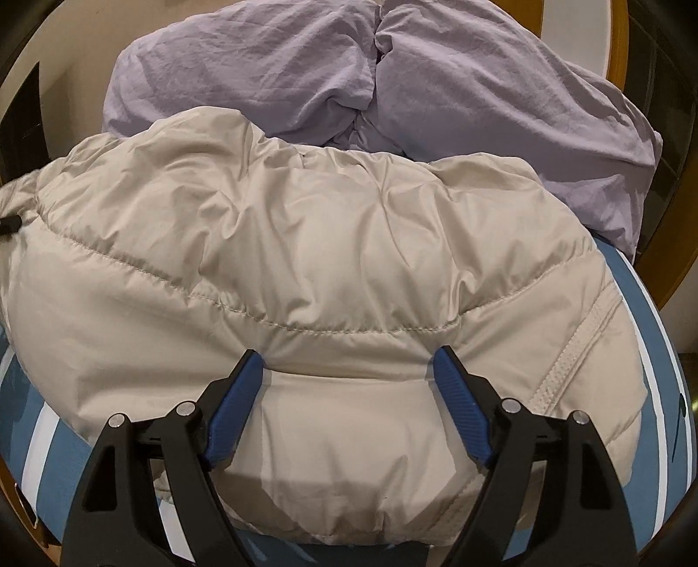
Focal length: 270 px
Compute the depth of the spot at (413, 384) in camera coordinates. Report lengths in inches.

4.5 inches.

The spot at (228, 391) — depth? Report lengths in inches.

3.2 inches.

Looking at this photo, what's the depth of the spot at (361, 268)? Report lengths in inches.

4.3 inches.

Please compute the straight-line distance between the spot at (504, 92) and the spot at (321, 302). Report lengths in inches.

14.5 inches.

So how far away from us is the spot at (298, 265) in this picture? Report lengths in inches.

4.4 inches.

distance camera the spot at (321, 302)
Report lengths in inches.

4.2 inches.

what depth is the spot at (275, 111) at
Report lengths in inches.

13.0 inches.

What depth would a depth sensor at the camera report for the spot at (504, 92)? Report lengths in inches.

9.7 inches.

